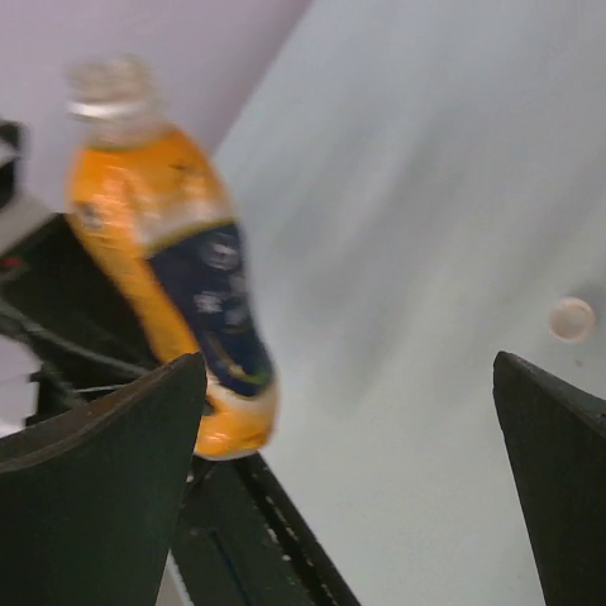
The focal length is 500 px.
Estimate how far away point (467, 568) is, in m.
0.346
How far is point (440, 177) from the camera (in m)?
0.464
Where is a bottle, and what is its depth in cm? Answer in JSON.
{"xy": [151, 214], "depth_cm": 19.0}
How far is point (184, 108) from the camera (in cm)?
71.7
